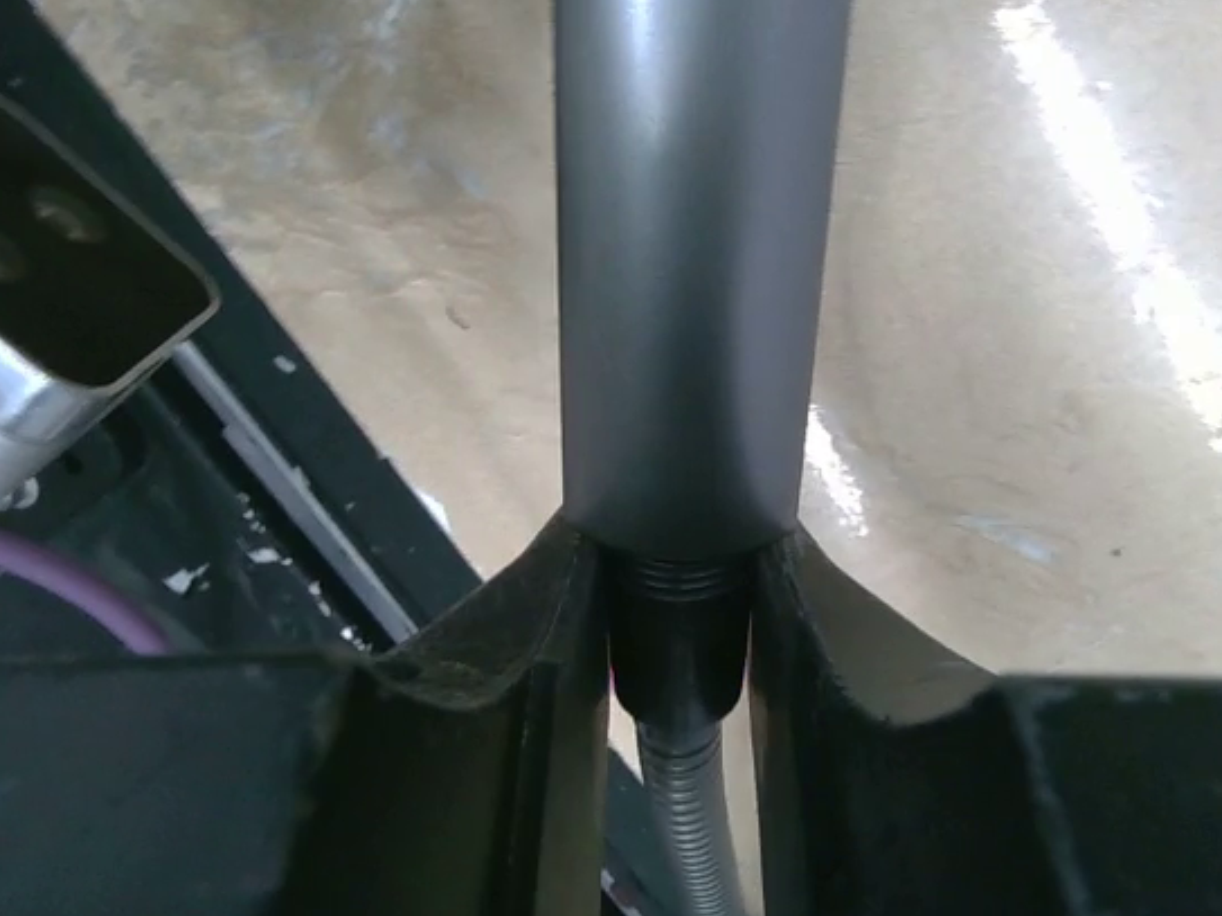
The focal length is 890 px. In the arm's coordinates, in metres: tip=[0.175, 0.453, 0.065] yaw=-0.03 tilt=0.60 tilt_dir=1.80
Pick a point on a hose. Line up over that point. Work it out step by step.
Hose: pixel (680, 768)
Spot straight below the gripper: (682, 507)
Gap right in the image ~ 0.006 m
Gap up in the image ~ -0.025 m
Image right, in the arm's axes = (cos(yaw), sin(yaw)) = (cos(-0.03), sin(-0.03)) = (1.000, -0.030)
Image up, in the arm's axes = (-sin(yaw), cos(yaw)) = (0.030, 1.000)
Move = gap right * image right + gap up * image up = 0.006 * (1.000, -0.030) + (-0.025) * (0.030, 1.000) = (0.005, -0.025) m
New position = tip + move = (0.175, 0.453) + (0.005, -0.025) = (0.180, 0.428) m
Length of the move = sqrt(0.005**2 + (-0.025)**2) = 0.025 m
Already lined up (within 0.02 m)? 0.025 >= 0.02, so no
